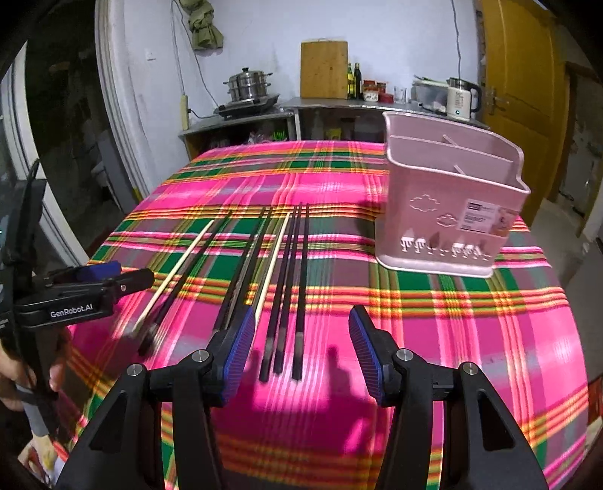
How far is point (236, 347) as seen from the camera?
0.084m

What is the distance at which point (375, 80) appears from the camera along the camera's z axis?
117.1 centimetres

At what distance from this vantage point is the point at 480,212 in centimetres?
15.8

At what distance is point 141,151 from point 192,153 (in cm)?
39.2

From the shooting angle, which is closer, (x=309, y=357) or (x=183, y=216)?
(x=309, y=357)

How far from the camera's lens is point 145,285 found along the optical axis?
173 mm

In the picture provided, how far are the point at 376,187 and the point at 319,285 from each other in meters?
0.212

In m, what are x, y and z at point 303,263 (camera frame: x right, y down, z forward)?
(0.004, 0.011, 0.243)

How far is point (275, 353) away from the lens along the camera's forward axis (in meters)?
0.173

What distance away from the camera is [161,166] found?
113.1 centimetres

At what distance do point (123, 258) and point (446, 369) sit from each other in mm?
395

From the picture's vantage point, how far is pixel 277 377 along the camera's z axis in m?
0.158

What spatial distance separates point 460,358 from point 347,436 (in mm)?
111

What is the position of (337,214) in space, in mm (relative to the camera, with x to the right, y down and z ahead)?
(50, -51, 301)

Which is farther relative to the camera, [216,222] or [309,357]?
[216,222]

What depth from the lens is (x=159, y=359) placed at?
6.76 inches

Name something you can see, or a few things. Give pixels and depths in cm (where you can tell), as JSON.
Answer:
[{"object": "metal counter", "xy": [339, 104], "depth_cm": 105.5}, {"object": "pink utensil holder", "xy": [445, 211], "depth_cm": 17.1}, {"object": "yellow door", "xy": [524, 94]}, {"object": "kettle", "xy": [462, 98], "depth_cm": 78.1}, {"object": "steamer pot", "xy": [249, 85], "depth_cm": 109.0}, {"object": "cutting board", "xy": [324, 70], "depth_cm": 116.4}]
